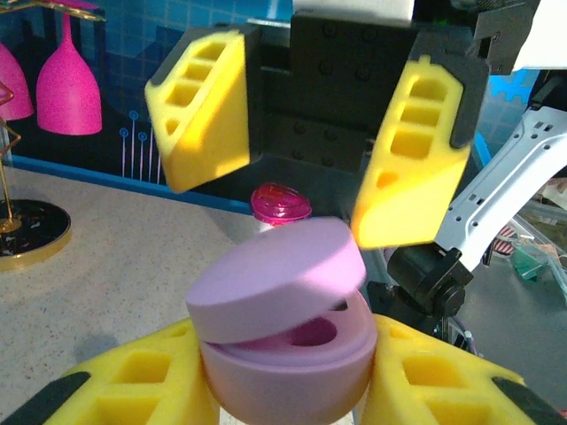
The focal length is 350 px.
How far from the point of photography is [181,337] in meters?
0.074

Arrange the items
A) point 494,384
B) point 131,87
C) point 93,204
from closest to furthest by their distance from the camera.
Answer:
1. point 494,384
2. point 93,204
3. point 131,87

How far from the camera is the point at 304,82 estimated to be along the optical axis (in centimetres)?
15.4

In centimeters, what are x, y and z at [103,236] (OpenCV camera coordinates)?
(-27.6, 3.8, 52.6)

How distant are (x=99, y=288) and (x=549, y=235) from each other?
1.334 meters

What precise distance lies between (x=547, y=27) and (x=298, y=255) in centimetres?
31.2

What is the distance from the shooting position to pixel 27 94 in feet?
1.611

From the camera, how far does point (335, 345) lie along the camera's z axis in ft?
0.208

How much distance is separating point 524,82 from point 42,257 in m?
0.835

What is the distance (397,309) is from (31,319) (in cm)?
43.1

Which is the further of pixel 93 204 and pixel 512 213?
pixel 93 204

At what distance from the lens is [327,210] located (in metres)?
0.740

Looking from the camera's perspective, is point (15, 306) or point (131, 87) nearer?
point (15, 306)

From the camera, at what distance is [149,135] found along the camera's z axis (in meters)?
0.682

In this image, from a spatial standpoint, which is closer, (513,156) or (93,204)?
(513,156)

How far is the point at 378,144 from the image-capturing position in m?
0.097

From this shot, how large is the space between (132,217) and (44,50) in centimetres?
34.9

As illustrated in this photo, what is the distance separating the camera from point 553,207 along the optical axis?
109.0 cm

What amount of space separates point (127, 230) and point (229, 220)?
0.179 metres

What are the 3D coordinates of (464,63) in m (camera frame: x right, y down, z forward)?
(0.058, -0.048, 0.110)

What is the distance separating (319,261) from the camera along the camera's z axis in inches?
2.47

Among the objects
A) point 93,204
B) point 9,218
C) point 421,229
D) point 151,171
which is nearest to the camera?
point 421,229

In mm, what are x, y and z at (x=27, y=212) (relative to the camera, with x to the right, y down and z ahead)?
(-377, 1, 504)
